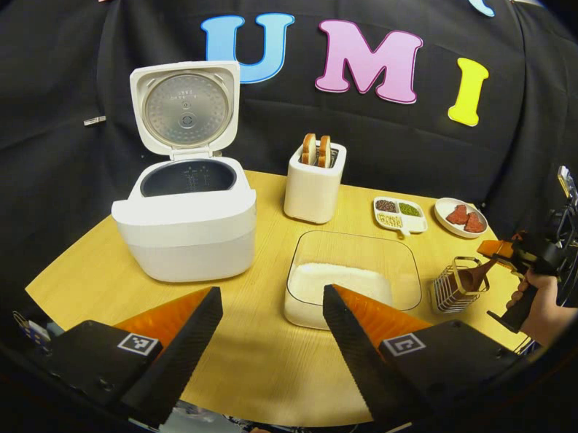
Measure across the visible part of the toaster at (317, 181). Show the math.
Physical size ~ 12.0 cm
Opposite edges: (287, 176), (339, 186)
Size in the image = sqrt((339 - 287)**2 + (186 - 176)**2) = 53 px
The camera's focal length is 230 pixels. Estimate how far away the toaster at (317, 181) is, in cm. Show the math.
Distance = focal length * physical size / size in the image = 230 * 12.0 / 53 = 52.1 cm
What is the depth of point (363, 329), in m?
0.084
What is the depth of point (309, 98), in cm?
70.4
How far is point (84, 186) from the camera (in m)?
0.755
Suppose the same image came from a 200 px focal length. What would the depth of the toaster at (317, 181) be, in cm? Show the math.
Distance = focal length * physical size / size in the image = 200 * 12.0 / 53 = 45.3 cm
